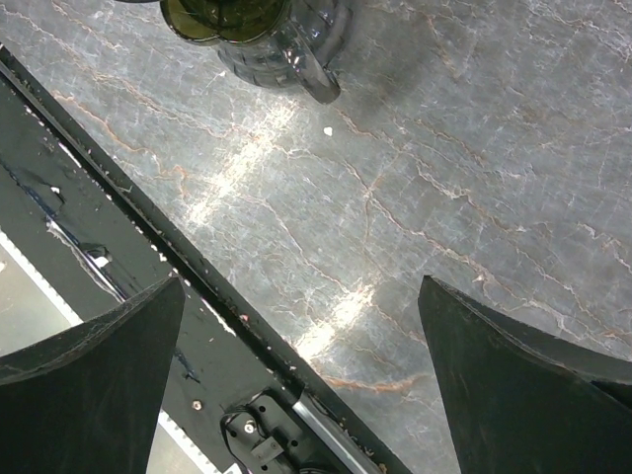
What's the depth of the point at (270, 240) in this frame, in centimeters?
Approximately 35.1 cm.
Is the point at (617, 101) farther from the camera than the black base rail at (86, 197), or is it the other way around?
The black base rail at (86, 197).
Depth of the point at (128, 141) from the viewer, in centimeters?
Approximately 36.8 cm.
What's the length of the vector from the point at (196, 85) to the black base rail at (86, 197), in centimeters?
Approximately 14.9 cm.
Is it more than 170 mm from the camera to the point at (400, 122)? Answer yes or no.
Yes.
